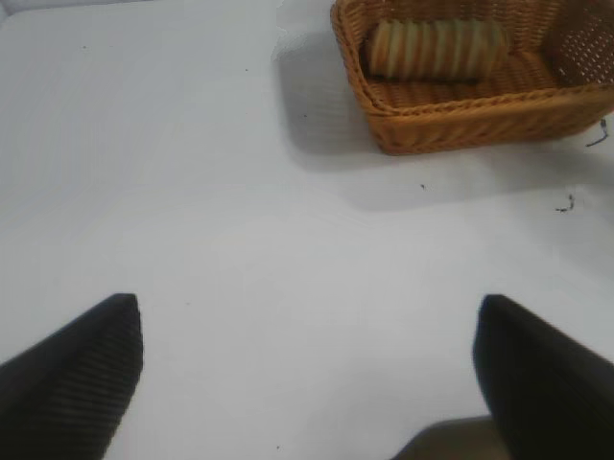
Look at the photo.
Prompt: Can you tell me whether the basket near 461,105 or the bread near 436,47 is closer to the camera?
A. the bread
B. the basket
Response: B

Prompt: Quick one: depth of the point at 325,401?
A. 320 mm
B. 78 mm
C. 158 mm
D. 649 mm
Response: A

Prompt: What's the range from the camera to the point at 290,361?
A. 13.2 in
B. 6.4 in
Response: A

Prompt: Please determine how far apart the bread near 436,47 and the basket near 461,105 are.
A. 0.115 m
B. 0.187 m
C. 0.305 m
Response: A

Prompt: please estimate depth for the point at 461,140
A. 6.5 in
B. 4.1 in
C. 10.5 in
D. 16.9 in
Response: D

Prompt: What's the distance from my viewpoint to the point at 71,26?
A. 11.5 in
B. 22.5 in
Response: B

